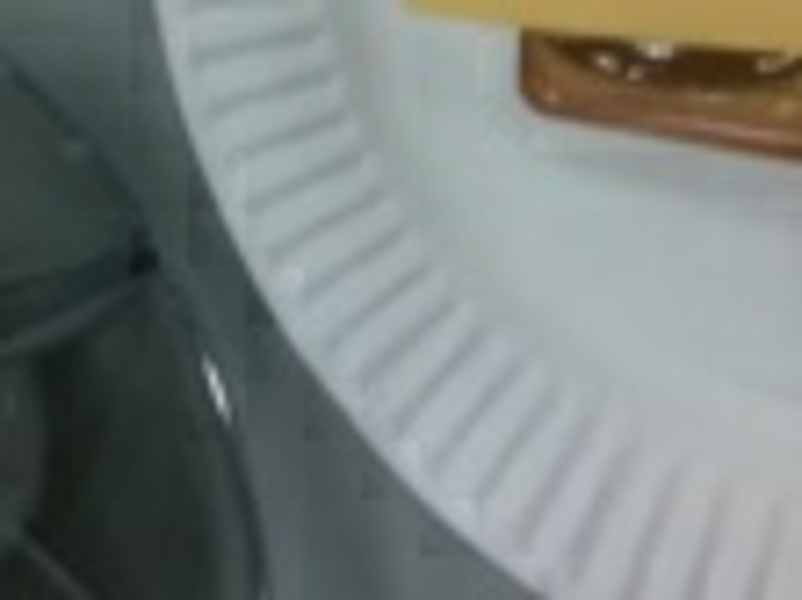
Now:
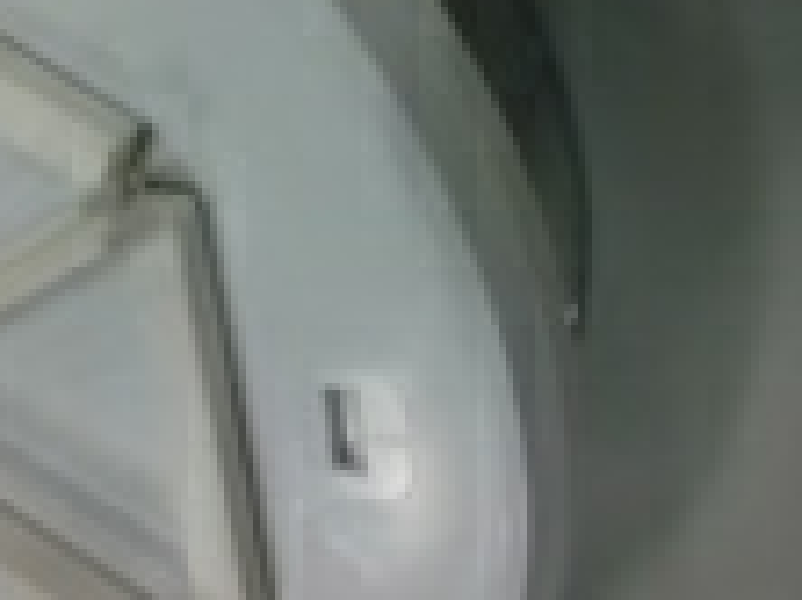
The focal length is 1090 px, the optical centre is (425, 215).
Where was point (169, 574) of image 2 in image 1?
out of view
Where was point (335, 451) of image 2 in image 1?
out of view
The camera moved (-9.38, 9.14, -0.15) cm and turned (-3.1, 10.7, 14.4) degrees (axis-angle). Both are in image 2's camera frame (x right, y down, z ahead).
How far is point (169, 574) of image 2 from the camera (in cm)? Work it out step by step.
Same point in image 1: out of view, so can't triangulate
Depth ≈ 19.7 cm
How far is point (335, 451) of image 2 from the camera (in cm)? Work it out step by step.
Same point in image 1: out of view, so can't triangulate
Depth ≈ 17.9 cm
